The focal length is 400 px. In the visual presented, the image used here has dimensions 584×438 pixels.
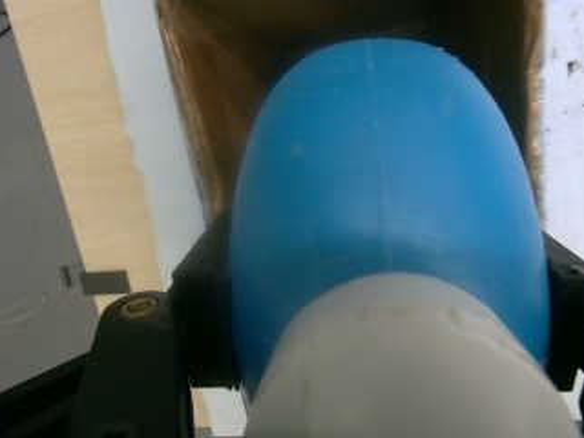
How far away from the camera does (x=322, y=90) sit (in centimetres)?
8.2

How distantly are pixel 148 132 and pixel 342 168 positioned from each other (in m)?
0.27

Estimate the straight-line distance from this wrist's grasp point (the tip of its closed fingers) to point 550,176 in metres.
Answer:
0.21

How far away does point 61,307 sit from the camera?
119.0 centimetres

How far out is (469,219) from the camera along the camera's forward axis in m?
0.07

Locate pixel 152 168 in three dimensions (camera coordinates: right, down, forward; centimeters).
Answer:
(-10.6, -3.9, 31.5)

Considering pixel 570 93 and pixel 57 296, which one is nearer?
pixel 570 93

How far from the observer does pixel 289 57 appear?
24.2 cm

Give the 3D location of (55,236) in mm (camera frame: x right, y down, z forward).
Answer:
(-642, 48, 1140)

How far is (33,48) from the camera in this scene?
32.4cm

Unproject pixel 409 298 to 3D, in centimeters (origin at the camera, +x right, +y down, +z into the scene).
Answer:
(1.8, 1.2, 5.9)

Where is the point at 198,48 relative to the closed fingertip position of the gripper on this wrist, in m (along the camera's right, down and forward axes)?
(-0.049, -0.061, 0.014)

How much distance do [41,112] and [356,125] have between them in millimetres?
342

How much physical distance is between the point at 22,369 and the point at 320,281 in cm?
152.7

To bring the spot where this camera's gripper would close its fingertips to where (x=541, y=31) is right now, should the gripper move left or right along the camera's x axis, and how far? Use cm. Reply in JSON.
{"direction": "right", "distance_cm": 4.3}

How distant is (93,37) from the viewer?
0.31m

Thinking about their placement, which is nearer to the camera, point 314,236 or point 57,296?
point 314,236

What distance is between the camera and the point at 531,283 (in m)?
0.07

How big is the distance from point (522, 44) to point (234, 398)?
33.1 cm

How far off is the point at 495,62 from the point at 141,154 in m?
0.27

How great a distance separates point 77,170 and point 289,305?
0.32 metres

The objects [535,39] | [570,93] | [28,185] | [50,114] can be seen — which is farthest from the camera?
[28,185]

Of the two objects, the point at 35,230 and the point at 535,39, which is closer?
the point at 535,39

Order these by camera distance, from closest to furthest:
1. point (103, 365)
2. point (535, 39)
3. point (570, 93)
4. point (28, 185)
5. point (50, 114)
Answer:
point (103, 365)
point (535, 39)
point (570, 93)
point (50, 114)
point (28, 185)

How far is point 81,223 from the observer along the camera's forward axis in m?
0.35

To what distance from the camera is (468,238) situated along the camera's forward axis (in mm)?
70

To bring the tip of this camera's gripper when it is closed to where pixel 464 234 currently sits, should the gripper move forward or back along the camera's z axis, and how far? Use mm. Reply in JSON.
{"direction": "back", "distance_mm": 42}
